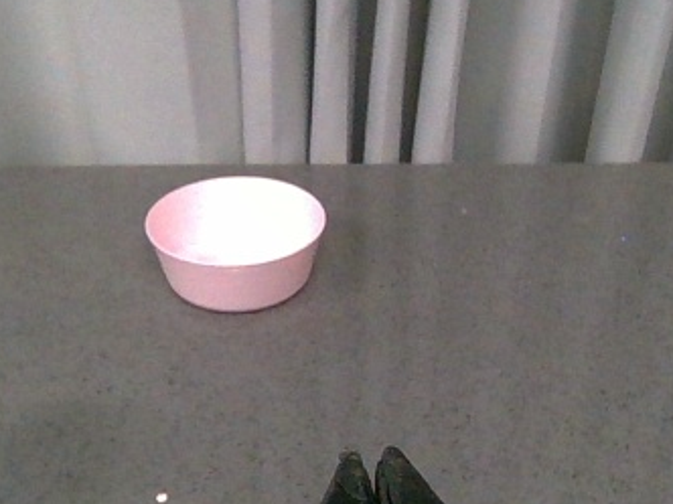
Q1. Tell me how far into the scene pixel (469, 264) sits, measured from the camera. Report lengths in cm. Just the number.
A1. 58.5

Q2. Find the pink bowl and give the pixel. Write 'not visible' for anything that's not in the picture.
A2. (238, 241)

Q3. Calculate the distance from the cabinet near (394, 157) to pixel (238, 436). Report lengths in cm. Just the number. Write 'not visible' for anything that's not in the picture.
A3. not visible

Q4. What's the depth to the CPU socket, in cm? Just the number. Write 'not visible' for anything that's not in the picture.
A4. not visible

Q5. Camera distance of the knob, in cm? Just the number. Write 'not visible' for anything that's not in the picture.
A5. not visible

